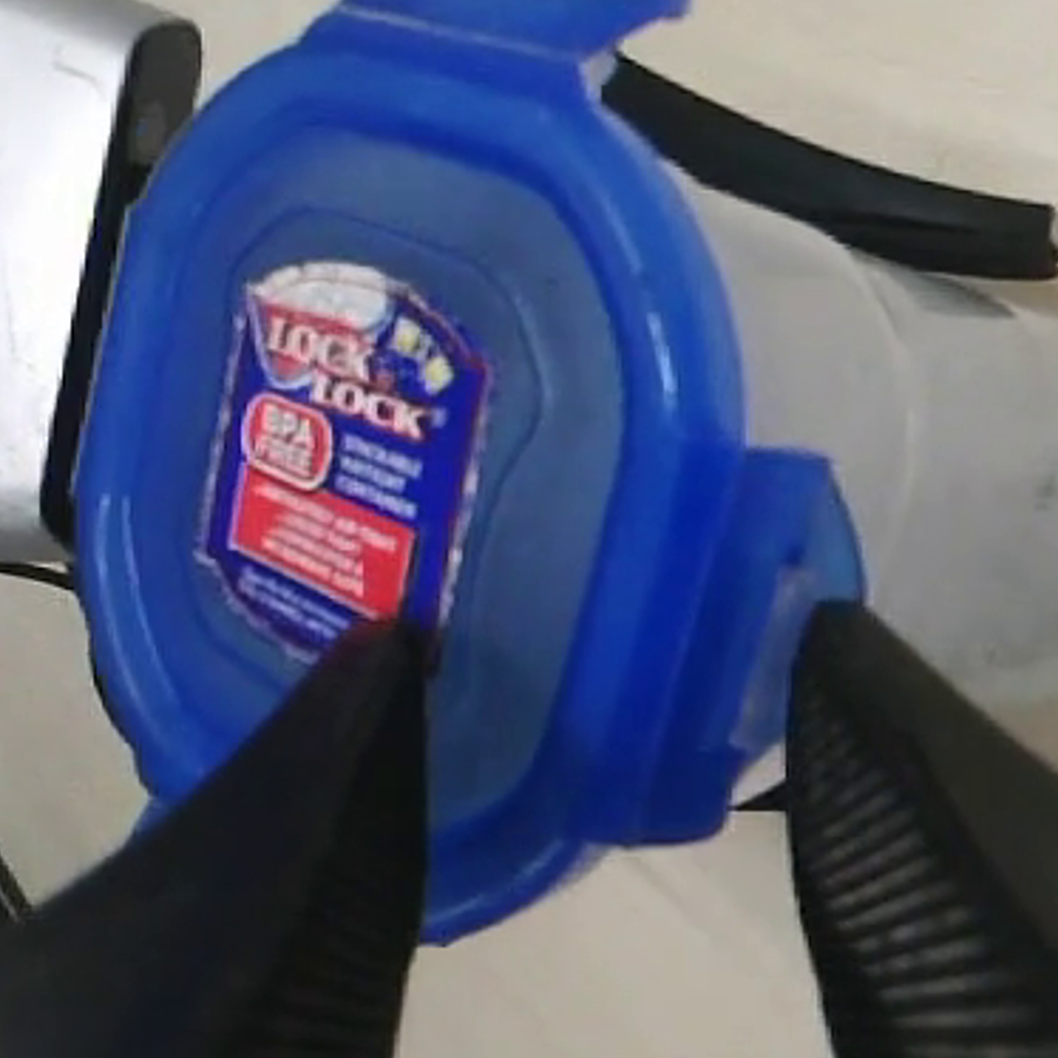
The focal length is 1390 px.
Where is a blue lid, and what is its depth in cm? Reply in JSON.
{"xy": [421, 355], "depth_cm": 12.3}
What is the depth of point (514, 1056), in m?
0.336
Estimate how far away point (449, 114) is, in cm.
12.0
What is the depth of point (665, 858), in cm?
31.4
